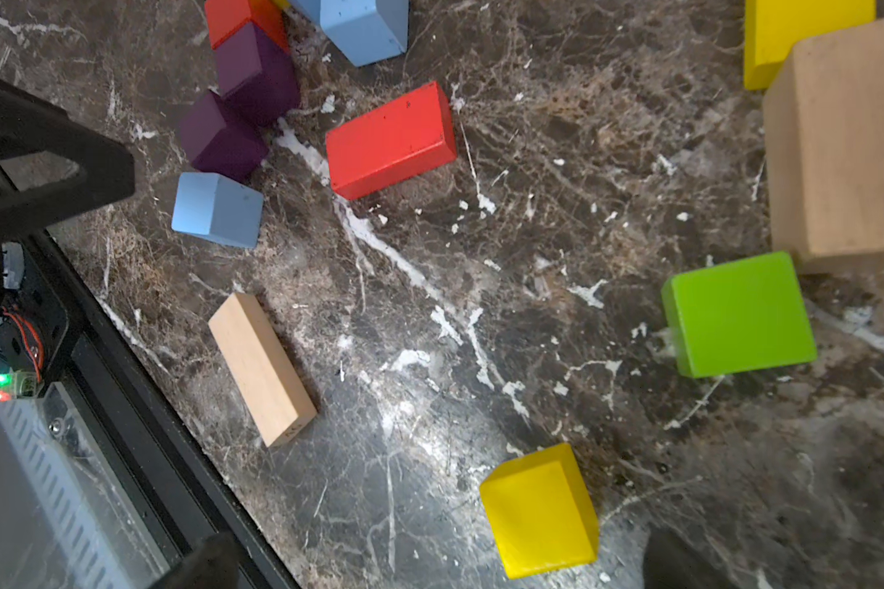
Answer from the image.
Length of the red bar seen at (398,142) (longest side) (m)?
0.062
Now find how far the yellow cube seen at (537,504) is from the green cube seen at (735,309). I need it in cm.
8.1
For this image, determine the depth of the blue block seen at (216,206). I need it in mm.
210
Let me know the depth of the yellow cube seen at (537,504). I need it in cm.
13.5
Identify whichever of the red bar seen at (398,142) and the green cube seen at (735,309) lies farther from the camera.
red bar
